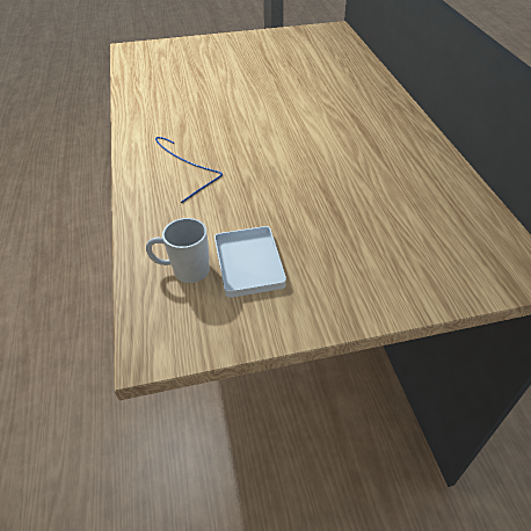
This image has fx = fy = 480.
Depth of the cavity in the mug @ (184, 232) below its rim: 8.6 cm
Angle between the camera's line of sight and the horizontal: 46 degrees
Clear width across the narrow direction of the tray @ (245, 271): 10.1 cm
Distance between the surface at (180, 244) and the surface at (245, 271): 12.2 cm
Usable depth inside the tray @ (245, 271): 1.5 cm
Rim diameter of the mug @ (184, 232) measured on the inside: 6.5 cm
